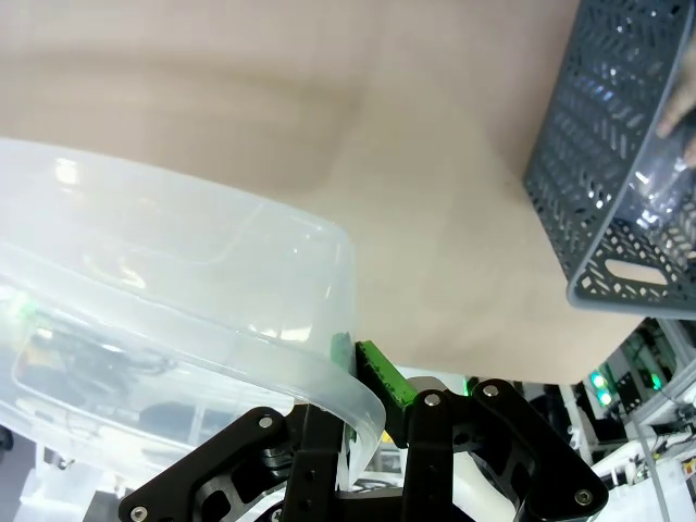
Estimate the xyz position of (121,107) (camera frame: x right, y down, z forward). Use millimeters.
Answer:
(-179, -127, 256)

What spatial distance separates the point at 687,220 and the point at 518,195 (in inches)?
8.31

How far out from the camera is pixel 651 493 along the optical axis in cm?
107.8

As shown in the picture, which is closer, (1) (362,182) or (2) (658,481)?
(1) (362,182)

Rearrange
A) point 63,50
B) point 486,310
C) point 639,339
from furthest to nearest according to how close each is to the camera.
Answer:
point 639,339 > point 486,310 > point 63,50

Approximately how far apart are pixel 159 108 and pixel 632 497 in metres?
1.879

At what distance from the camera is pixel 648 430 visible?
3.765ft

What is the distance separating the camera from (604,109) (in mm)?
198

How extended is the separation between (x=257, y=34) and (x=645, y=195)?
0.372 m

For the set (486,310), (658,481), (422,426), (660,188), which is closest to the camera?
(422,426)

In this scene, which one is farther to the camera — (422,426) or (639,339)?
(639,339)

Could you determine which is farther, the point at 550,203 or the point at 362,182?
the point at 362,182

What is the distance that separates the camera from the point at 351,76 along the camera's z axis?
252 millimetres

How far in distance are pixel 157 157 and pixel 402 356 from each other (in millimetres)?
346

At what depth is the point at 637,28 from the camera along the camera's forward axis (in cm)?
15.5

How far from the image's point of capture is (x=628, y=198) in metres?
0.310

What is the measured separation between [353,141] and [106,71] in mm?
204

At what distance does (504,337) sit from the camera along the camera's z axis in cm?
44.9

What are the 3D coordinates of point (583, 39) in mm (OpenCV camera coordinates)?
(167, -163, 212)

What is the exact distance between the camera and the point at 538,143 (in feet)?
0.926

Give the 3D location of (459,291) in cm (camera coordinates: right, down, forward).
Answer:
(11.4, 2.4, 39.6)

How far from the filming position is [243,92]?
257 mm

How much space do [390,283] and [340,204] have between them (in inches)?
4.02
